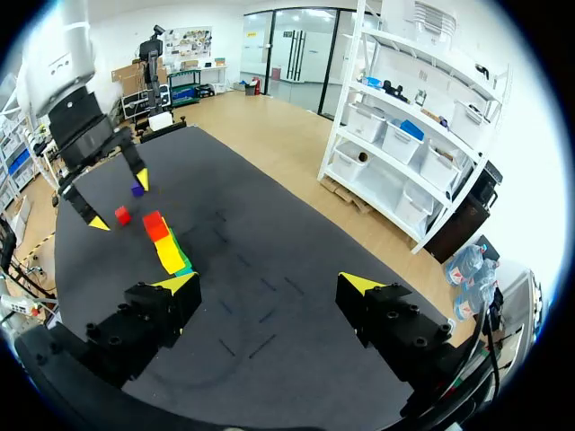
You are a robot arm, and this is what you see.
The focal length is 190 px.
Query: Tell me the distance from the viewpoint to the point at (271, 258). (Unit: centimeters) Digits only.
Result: 36
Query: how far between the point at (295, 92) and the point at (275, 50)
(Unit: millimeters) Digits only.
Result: 1063
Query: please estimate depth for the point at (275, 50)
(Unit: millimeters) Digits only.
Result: 2853
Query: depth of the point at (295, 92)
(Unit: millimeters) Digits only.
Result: 3251
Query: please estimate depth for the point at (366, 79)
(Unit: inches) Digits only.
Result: 40
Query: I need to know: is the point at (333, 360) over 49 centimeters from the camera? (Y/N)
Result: N
